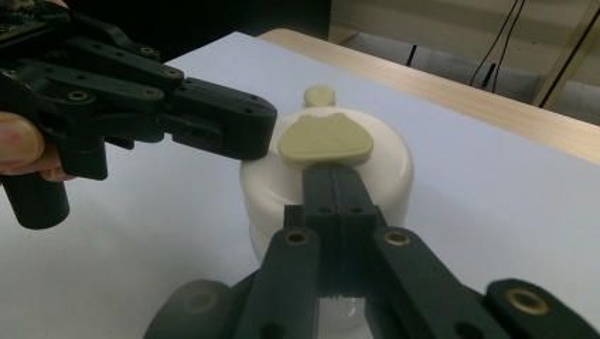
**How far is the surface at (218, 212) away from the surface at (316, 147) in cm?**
17.1

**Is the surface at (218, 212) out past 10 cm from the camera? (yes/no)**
Yes

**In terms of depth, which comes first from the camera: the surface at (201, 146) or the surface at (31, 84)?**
surface at (31, 84)

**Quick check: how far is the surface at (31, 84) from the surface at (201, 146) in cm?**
5.4

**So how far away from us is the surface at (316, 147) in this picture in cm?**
11.0

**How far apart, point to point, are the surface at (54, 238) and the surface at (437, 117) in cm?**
37.7

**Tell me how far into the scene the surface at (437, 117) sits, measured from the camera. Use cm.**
33.2

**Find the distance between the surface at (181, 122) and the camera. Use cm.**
11.2

